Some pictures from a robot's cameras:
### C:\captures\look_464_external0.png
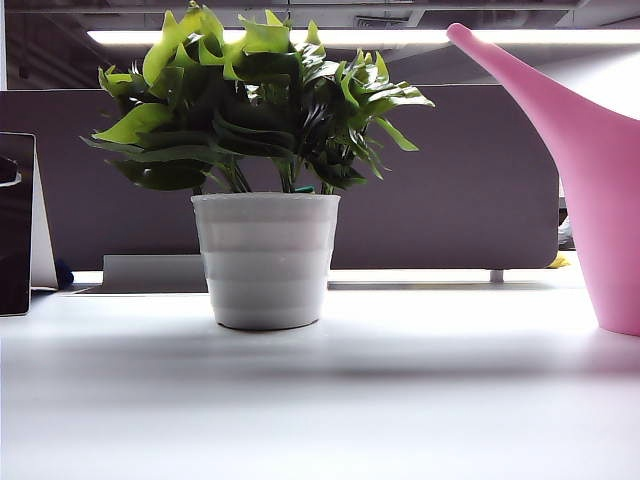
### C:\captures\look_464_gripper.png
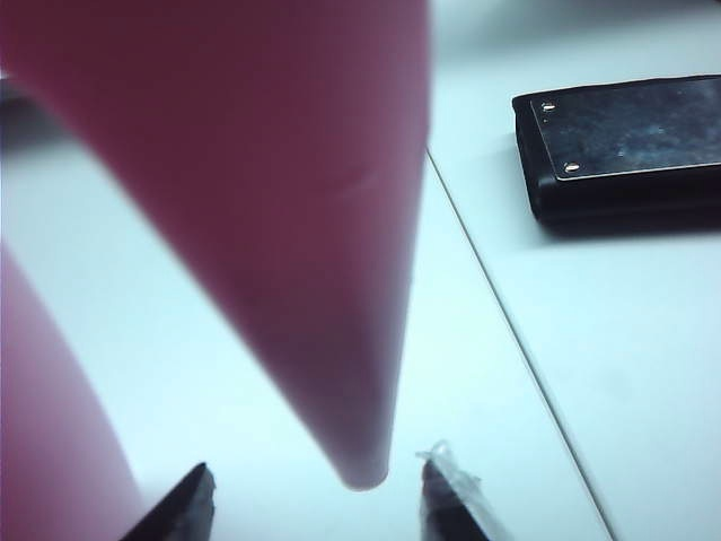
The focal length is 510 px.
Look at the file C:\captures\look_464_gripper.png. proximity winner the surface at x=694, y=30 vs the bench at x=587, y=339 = the bench at x=587, y=339
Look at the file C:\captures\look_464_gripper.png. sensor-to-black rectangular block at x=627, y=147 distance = 236 millimeters
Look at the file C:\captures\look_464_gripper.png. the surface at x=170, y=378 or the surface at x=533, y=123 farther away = the surface at x=533, y=123
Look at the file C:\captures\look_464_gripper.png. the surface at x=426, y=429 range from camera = 192 millimeters
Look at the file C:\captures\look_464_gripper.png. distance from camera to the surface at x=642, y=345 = 201 millimeters
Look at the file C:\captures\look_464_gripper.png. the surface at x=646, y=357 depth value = 198 millimeters
